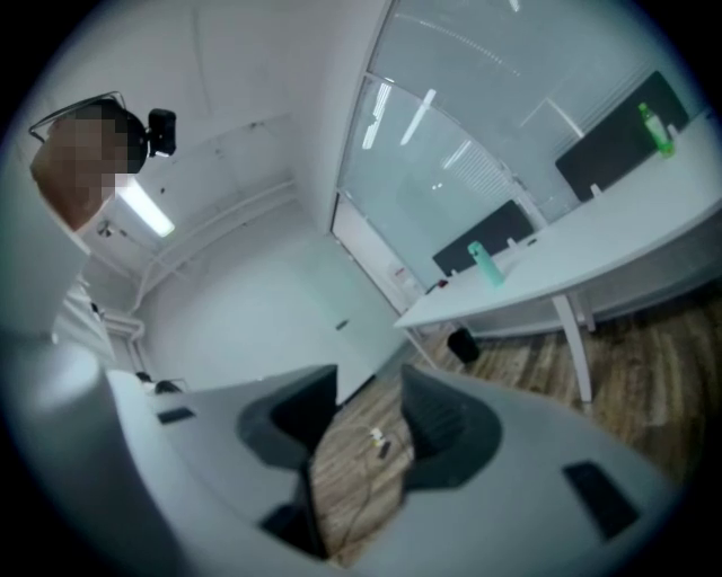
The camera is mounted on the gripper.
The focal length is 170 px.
Given the spot at <413, 286> and the teal bottle at <487, 265>, return the one farther from the camera.
spot at <413, 286>

Please report the distance between the lens and the spot at <346, 282>. Use metres.
2.61

Assess if the spot at <480, 162> is at a larger distance from the camera than the spot at <351, 304>.
No

Compare the depth of the spot at <341, 335> and the spot at <424, 211>; which is closer to the camera?
spot at <424, 211>

Find the distance between the spot at <293, 358> and the camera. Use metres.
2.14

